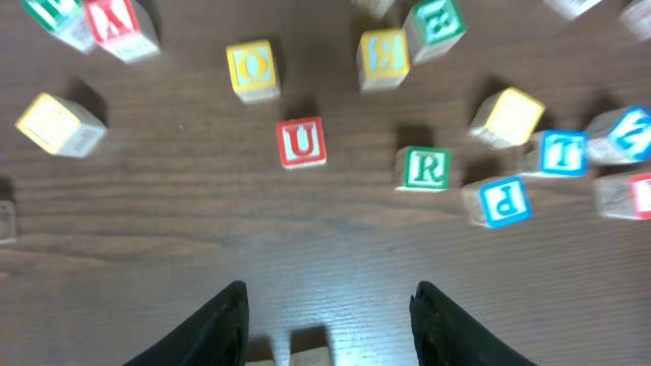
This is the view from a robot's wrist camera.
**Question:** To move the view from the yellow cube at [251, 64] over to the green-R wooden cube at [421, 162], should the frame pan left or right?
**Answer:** right

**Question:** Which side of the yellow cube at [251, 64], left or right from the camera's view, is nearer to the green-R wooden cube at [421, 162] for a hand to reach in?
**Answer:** right

